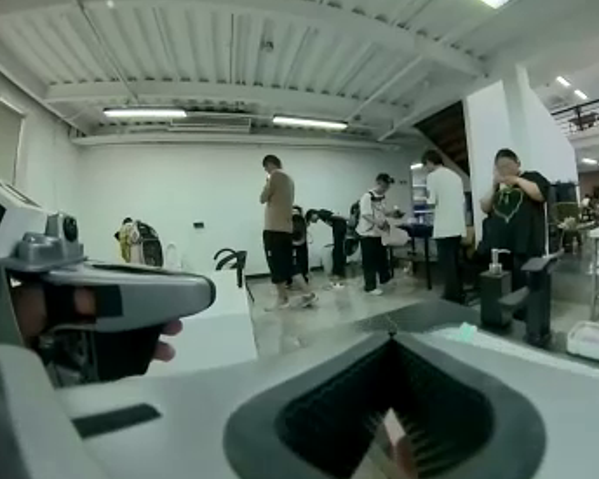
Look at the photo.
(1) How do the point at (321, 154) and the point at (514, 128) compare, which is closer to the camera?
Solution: the point at (514, 128)
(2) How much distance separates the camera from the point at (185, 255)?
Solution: 4.39 meters
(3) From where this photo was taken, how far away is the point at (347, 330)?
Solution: 0.65 meters
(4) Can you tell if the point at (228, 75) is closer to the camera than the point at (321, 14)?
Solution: no
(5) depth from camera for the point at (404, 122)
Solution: 3.37 meters
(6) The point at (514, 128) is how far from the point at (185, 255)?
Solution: 4.79 meters
